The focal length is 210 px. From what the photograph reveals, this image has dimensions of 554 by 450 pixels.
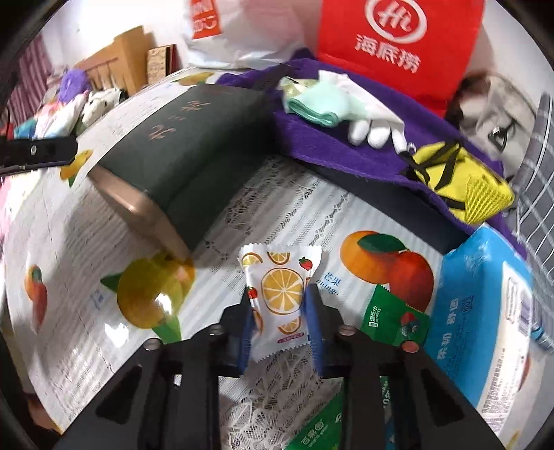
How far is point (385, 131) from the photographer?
0.190 meters

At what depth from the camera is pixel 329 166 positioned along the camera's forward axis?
14.0 centimetres

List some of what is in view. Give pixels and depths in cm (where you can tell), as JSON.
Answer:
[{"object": "fruit-print tablecloth", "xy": [69, 249]}, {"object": "blue tissue pack", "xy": [485, 311]}, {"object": "purple towel", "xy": [346, 152], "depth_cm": 13.9}, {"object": "yellow mesh pouch", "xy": [460, 180]}]

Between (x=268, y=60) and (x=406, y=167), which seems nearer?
(x=406, y=167)

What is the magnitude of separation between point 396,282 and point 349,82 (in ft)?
0.732

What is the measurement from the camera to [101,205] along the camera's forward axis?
14.9 cm

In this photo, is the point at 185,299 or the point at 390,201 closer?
the point at 185,299

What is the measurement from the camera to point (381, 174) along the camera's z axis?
0.417 ft

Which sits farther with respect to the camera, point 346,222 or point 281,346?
point 346,222

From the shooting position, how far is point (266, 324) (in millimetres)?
108

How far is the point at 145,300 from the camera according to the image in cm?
11.6

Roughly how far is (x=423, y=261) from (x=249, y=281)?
0.133 meters

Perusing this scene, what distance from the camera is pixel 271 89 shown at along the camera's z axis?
0.653ft

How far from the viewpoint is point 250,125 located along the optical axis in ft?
0.406

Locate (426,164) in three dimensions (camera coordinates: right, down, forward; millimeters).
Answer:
(136, -66, 159)

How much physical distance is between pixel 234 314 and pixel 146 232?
0.234ft

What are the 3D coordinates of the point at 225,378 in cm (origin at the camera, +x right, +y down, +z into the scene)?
(-3.2, 8.2, 10.0)

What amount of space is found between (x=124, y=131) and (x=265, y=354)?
30.7 cm
